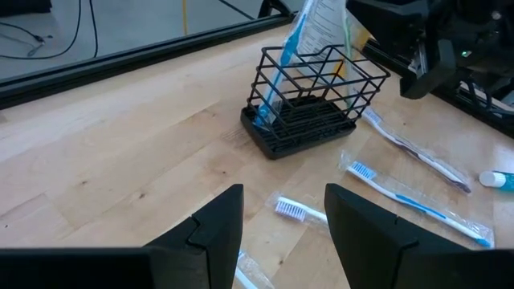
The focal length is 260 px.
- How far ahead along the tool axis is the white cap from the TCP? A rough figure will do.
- 24 cm
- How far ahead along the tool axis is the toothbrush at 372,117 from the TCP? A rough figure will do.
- 31 cm
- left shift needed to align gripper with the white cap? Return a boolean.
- false
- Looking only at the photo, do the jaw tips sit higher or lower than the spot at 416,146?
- lower
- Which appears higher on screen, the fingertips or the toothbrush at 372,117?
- the toothbrush at 372,117
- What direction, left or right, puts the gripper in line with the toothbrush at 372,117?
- right
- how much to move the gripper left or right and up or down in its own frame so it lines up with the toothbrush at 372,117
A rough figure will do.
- right by 17 cm, down by 4 cm
